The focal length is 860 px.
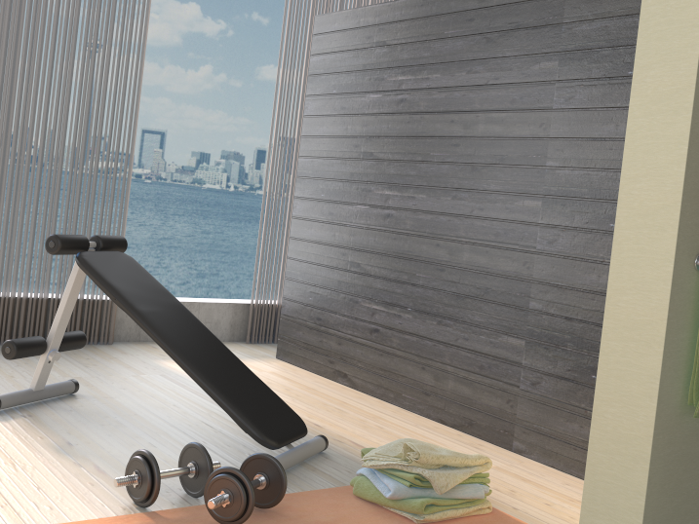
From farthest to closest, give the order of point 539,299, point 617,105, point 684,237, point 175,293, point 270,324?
point 175,293 → point 270,324 → point 539,299 → point 617,105 → point 684,237

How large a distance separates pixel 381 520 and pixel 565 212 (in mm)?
1567

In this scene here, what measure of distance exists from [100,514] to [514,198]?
7.28 ft

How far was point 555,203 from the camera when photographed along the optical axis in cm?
371

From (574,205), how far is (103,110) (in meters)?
2.87

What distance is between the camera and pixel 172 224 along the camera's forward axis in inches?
1339

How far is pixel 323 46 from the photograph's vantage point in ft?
17.0

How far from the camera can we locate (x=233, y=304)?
19.1 ft

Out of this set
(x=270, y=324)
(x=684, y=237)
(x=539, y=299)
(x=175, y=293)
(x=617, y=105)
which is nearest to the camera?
(x=684, y=237)

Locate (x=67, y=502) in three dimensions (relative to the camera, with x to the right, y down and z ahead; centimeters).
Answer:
(-86, 73, 269)

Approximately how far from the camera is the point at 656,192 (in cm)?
231

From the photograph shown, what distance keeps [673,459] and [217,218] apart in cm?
3248

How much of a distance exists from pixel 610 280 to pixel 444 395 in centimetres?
190

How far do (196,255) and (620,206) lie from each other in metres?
32.5

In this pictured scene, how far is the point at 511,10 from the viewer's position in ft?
13.0

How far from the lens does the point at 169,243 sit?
3405 cm

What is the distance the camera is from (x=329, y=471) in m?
3.27

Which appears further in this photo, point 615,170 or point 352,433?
point 352,433

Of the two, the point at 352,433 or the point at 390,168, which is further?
the point at 390,168

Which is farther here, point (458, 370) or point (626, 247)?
point (458, 370)

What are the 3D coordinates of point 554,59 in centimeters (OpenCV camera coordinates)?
(90, -89, 375)

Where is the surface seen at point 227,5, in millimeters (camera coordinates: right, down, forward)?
(-4782, -10080, 33570)

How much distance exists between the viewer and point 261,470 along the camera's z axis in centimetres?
278
